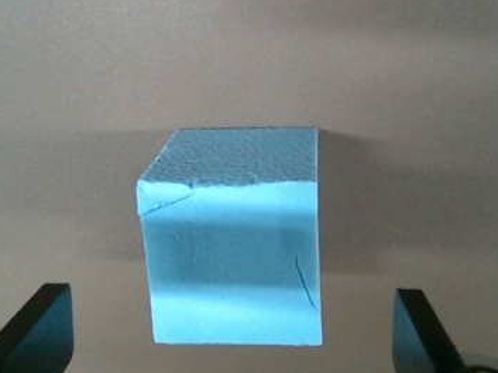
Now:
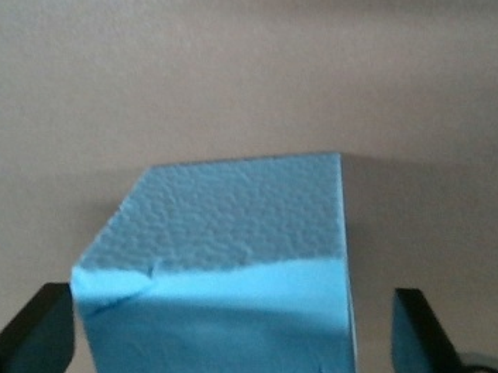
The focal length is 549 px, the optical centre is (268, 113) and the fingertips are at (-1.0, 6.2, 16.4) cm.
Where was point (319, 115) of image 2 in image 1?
[305, 100]
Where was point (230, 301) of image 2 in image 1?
[241, 206]
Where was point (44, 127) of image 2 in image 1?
[101, 94]
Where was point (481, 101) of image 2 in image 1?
[423, 98]
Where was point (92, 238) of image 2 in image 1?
[144, 168]
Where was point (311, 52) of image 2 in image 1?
[303, 54]
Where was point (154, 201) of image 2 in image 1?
[186, 148]
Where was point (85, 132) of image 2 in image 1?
[132, 100]
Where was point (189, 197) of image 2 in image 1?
[211, 147]
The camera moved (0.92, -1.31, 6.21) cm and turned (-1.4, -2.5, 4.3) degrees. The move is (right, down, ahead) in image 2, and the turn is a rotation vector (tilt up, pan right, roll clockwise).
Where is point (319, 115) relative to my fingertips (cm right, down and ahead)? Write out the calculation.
Same point in image 1: (305, 100)
Lens distortion: small
Without the rotation = (305, 100) rotated by (1.4, 2.5, -4.3) degrees = (328, 83)
Disparity in y = 83 - 115 = -32 px
Pixels from centre = 83 - 113 = -30 px
Depth = (focal length * move down - pixels from centre * move ahead) / disparity = (549 * (-1.31) - (-30) * 6.21) / (-32) = (-719.19 - (-186.3)) / (-32) = -532.89 / (-32) = 16.7 cm
Right of the camera = (x - centre x) * depth / focal length = (319 - 268) * 16.7 / 549 = 1.6 cm
Down from the camera = (y - centre y) * depth / focal length = (115 - 113) * 16.7 / 549 = 0.1 cm
Offset = (right, down, depth) - fingertips = (1.6, 0.1, 16.7) - (-1.0, 6.2, 16.4) = (2.6, -6.1, 0.3) cm
If I closed now, would that point be between the fingertips? no
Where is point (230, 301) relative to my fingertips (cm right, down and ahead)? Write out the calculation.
Same point in image 1: (241, 206)
Lens distortion: small
Without the rotation = (241, 206) rotated by (1.4, 2.5, -4.3) degrees = (272, 193)
Disparity in y = 193 - 301 = -108 px
Pixels from centre = 193 - 113 = 80 px
Depth = (focal length * move down - pixels from centre * move ahead) / disparity = (549 * (-1.31) - 80 * 6.21) / (-108) = (-719.19 - 496.8) / (-108) = -1215.99 / (-108) = 11.3 cm
Right of the camera = (x - centre x) * depth / focal length = (230 - 268) * 11.3 / 549 = -0.8 cm
Down from the camera = (y - centre y) * depth / focal length = (301 - 113) * 11.3 / 549 = 3.9 cm
Offset = (right, down, depth) - fingertips = (-0.8, 3.9, 11.3) - (-1.0, 6.2, 16.4) = (0.2, -2.3, -5.1) cm
If I closed now, would that point be between the fingertips? no
